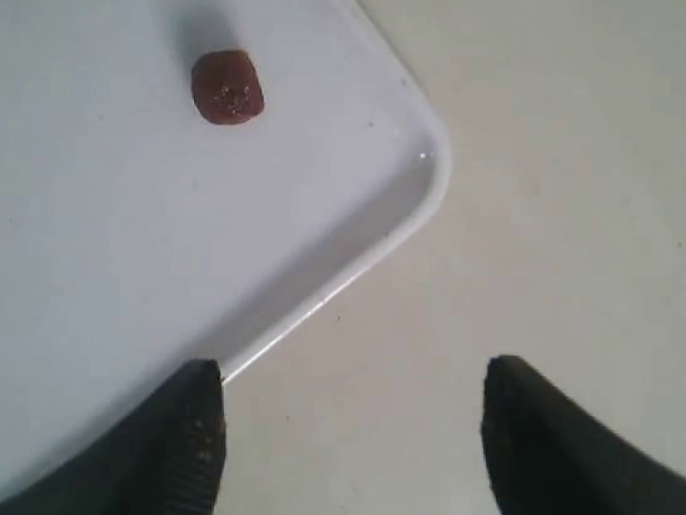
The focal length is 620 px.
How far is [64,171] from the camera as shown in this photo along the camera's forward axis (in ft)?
0.722

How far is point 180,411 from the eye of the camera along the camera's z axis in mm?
96

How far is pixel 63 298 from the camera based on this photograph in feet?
0.737

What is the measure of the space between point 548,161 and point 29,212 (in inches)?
7.65

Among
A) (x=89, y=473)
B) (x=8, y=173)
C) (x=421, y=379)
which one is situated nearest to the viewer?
(x=89, y=473)

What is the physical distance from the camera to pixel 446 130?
0.760 feet

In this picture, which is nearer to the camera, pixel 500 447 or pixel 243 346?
pixel 500 447

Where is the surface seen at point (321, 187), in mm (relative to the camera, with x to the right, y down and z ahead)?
(-8, -26, 231)

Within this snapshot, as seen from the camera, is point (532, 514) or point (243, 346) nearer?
point (532, 514)

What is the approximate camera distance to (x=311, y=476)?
24.3cm

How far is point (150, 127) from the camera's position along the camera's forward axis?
0.727 ft

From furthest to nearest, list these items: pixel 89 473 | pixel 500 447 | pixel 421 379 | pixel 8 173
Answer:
pixel 421 379 → pixel 8 173 → pixel 500 447 → pixel 89 473

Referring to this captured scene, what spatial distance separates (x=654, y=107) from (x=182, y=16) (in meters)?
0.185

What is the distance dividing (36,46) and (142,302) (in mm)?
96

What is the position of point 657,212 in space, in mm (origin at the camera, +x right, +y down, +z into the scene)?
(127, -18, 250)

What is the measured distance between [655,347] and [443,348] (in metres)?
0.089

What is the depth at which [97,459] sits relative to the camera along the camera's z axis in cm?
8.3

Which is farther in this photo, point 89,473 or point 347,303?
point 347,303

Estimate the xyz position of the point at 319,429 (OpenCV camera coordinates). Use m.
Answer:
(-0.009, 0.066, 0.242)

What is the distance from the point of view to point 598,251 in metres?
0.248

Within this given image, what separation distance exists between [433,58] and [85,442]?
0.629 ft

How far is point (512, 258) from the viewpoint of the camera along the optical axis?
24.4cm

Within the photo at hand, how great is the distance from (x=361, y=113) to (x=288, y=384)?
10.6 cm
